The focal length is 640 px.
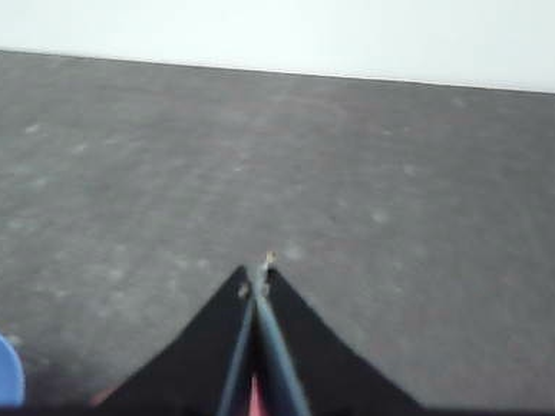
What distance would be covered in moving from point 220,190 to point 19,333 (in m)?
0.221

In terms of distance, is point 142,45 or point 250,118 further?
point 142,45

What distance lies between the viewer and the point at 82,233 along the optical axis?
0.567m

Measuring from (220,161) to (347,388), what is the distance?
57.6 cm

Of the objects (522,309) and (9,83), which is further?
(9,83)

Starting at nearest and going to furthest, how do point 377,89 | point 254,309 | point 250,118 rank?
point 254,309 → point 250,118 → point 377,89

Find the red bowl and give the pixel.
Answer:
(251, 413)

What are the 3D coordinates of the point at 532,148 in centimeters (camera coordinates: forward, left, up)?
(65.5, -25.5, 6.0)

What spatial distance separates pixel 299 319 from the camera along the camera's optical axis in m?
0.107

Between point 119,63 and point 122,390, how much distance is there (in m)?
0.823

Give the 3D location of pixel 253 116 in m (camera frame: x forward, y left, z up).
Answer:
(0.728, 0.028, 0.104)

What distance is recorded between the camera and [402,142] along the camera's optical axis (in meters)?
0.672

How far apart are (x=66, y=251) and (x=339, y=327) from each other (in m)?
0.239

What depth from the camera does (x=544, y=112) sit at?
2.337ft

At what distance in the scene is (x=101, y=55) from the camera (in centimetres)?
88.0

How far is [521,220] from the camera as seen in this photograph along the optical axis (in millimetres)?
564

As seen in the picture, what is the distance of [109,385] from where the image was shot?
17.26 inches

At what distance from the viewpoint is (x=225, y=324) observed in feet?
0.338
